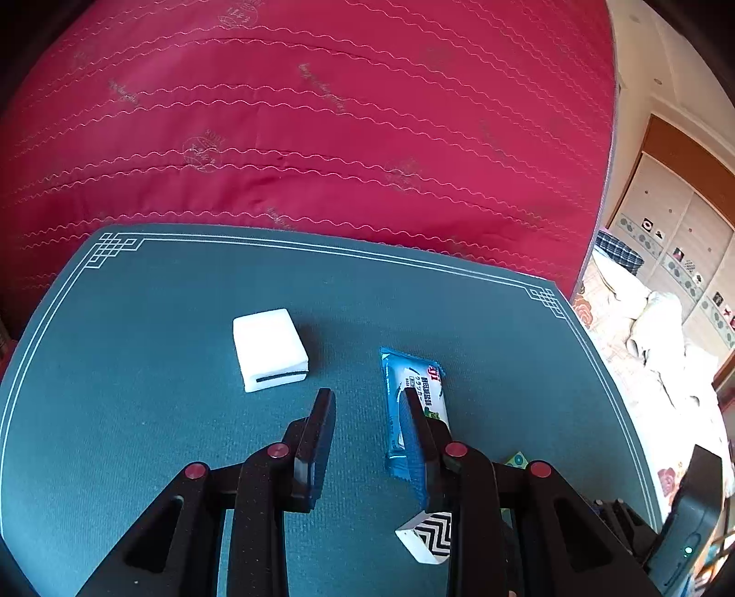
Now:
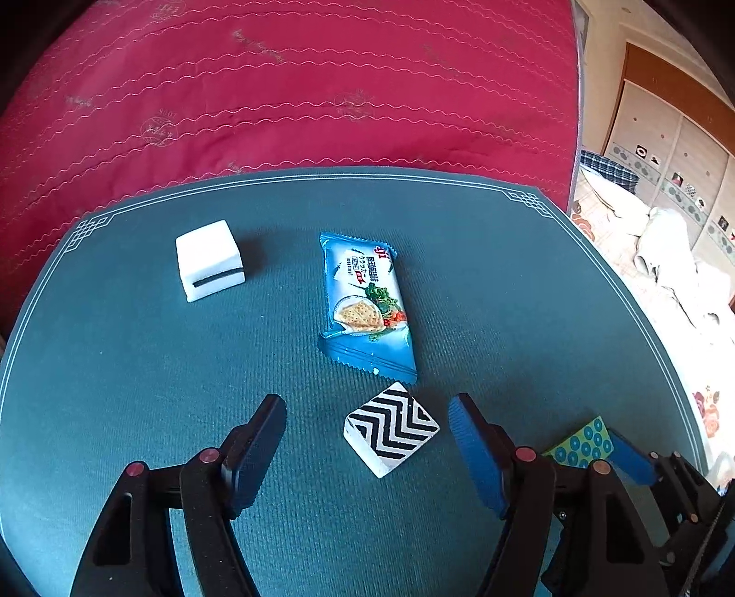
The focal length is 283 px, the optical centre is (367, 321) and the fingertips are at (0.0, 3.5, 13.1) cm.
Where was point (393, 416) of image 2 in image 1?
[444, 527]
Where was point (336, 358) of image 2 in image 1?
[396, 473]
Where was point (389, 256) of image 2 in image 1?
[439, 377]
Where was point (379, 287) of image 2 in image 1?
[432, 412]
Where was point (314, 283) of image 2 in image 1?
[372, 391]
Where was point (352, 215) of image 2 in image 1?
[398, 312]
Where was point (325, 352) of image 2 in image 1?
[388, 468]
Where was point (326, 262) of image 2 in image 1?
[388, 379]
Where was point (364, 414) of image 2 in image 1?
[425, 527]
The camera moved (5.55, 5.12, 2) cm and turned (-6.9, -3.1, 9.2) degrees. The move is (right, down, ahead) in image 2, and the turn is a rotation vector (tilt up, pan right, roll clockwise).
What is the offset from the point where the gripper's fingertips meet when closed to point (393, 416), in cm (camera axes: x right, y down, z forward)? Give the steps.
Match in image 1: (444, 527)
Lens distortion: too large to triangulate
Estimated depth: about 11.8 cm
Right of the camera: about 1.1 cm
Down from the camera: about 4.2 cm
From the fingertips = (right, down, depth) - fingertips = (1.1, 4.2, 11.8) - (0.0, 3.5, 13.1) = (1.1, 0.7, -1.3) cm
Between the fingers? yes
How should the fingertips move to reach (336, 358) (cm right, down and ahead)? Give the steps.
Match in image 1: (396, 473)
Lens distortion: noticeable, but triangulation still works here
With the camera's turn undone = (396, 473) rotated by (6.9, 3.1, -9.2) degrees = (430, 425)
Shift in x = 430 - 336 = 94 px
Pixels from centre = 430 - 367 = 63 px
Depth = (focal length * move right - pixels from centre * move ahead) / shift = (283 * 5.55 - 63 * 2) / 94 = (1570.65 - 126) / 94 = 1444.65 / 94 = 15.4 cm
Right of the camera = (x - centre x) * depth / focal length = (336 - 367) * 15.4 / 283 = -1.7 cm
Down from the camera = (y - centre y) * depth / focal length = (358 - 321) * 15.4 / 283 = 2.0 cm
From the fingertips = (right, down, depth) - fingertips = (-1.7, 2.0, 15.4) - (0.0, 3.5, 13.1) = (-1.7, -1.5, 2.3) cm
Between the fingers? no
